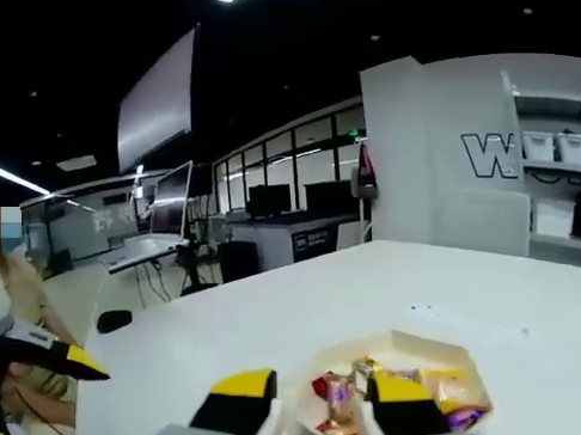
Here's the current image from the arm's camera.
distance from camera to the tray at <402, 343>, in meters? Roughly 0.28 m from the viewpoint.
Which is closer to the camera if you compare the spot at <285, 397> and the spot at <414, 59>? The spot at <285, 397>, I think.
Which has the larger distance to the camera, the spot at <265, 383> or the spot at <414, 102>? That would be the spot at <414, 102>.
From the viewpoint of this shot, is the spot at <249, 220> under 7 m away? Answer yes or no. yes
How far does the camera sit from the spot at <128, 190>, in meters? Depth: 5.40 m.
